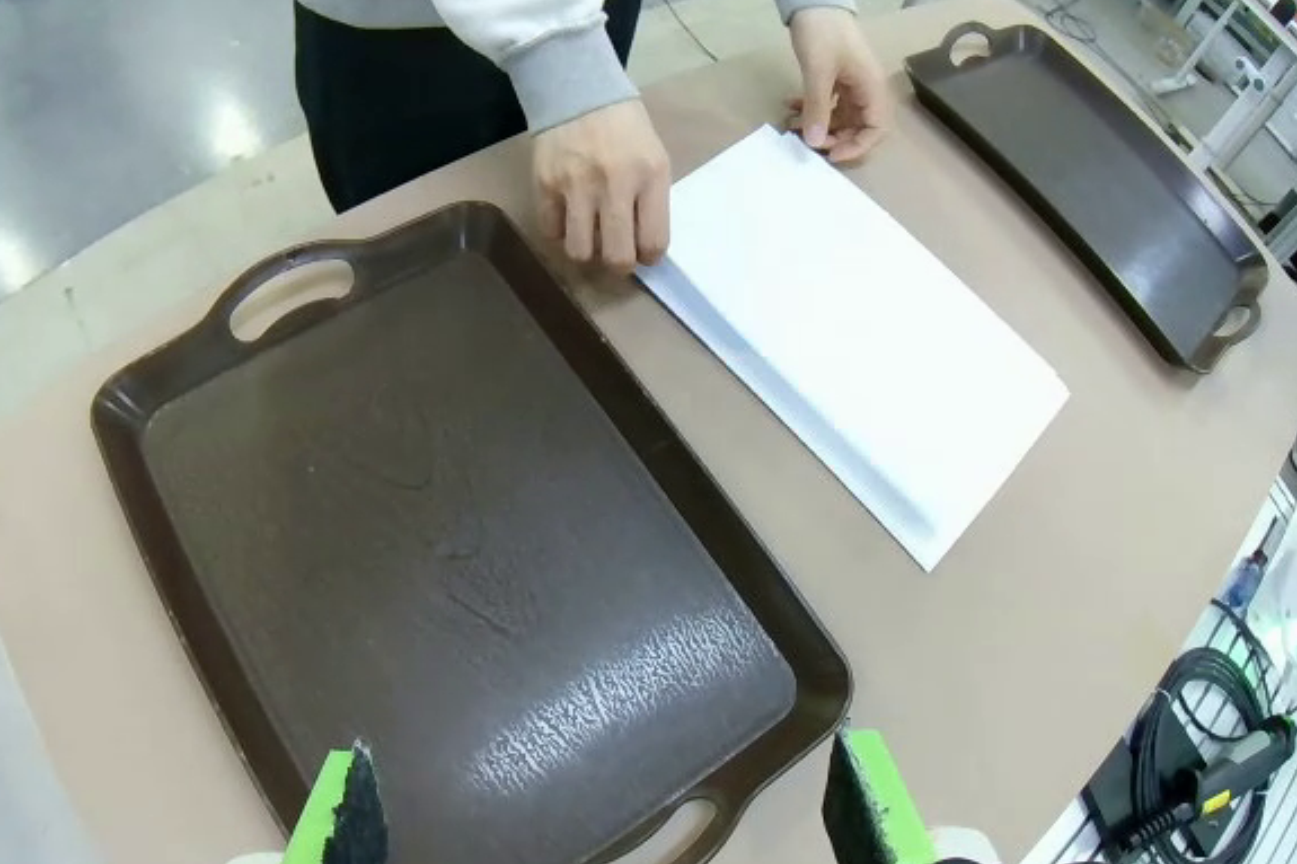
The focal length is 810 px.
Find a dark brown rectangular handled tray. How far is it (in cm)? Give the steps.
Pixel: (429, 533)
Opposite edges: (231, 731), (674, 436)
Apparent size = √((674 − 231)² + (731 − 436)²) = 532 px
Actual size ≈ 28.8 cm
Distance from the camera = focal length × actual size / apparent size = 810 × 28.8 / 532 = 43.8 cm
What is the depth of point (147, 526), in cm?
40.8
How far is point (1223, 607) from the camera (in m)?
0.675
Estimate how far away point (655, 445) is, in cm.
46.1
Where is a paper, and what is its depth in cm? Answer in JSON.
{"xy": [885, 364], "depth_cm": 52.5}
